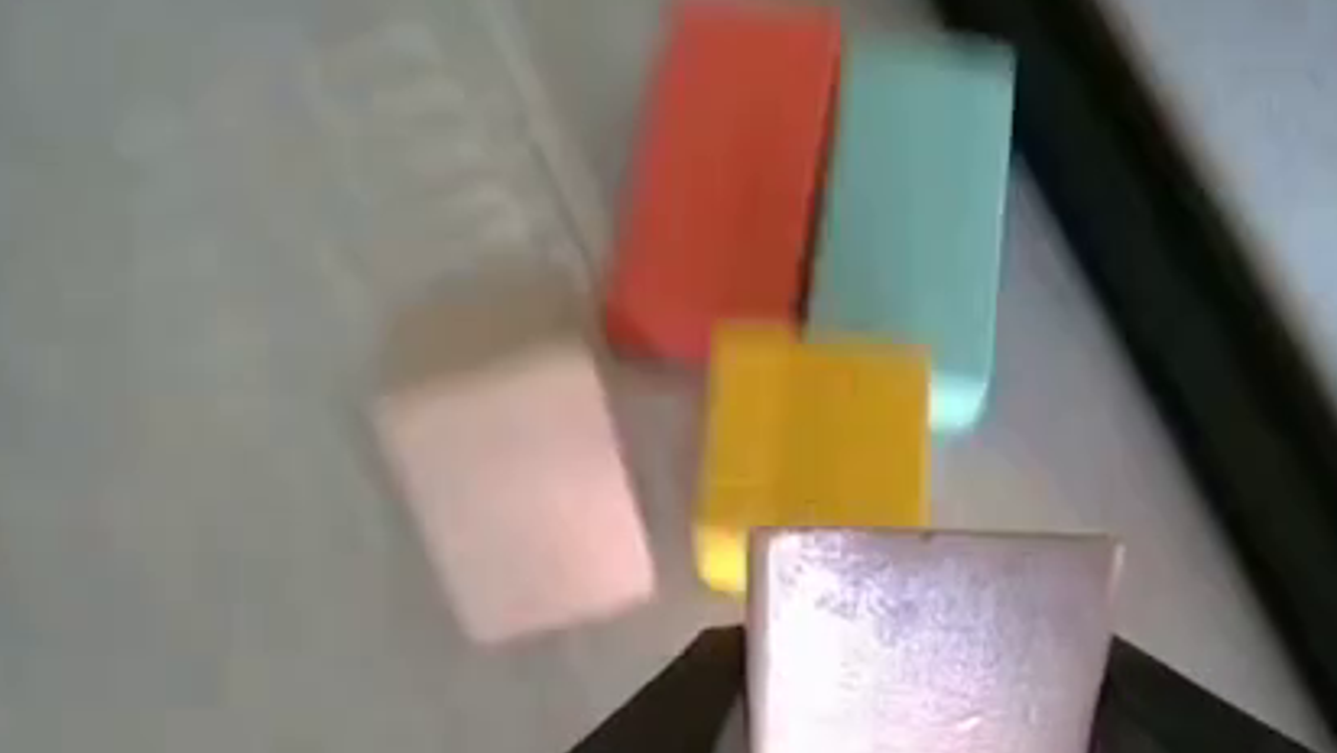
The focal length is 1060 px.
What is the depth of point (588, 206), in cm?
18.7
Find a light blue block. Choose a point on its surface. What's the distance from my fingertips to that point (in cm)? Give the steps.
Where the fingertips would meet: at (888, 696), depth ≈ 10.9 cm
Light blue block: at (923, 128), depth ≈ 17.7 cm
Ahead = object depth − fingertip depth = 17.7 − 10.9 = 6.8 cm
Right of the fingertips ≈ 1.3 cm
Down from the fingertips ≈ -8.4 cm
Distance = √(ahead² + right² + down²) = √(6.8² + 1.3² + (-8.4)²) = 10.9 cm
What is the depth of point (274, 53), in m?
0.192
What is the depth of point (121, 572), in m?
0.164
